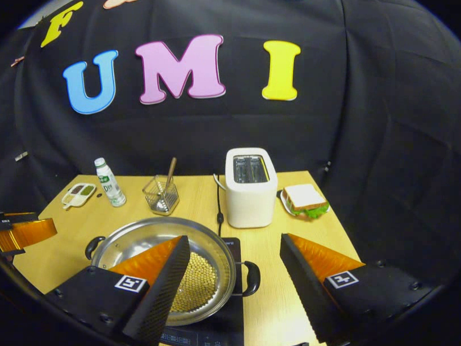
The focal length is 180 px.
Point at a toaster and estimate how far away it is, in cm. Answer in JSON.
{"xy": [250, 186], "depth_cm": 42.3}
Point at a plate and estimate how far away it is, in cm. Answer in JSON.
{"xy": [286, 207], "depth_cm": 54.7}
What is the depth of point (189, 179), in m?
0.75
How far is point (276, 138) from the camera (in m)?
0.85
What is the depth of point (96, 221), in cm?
48.1
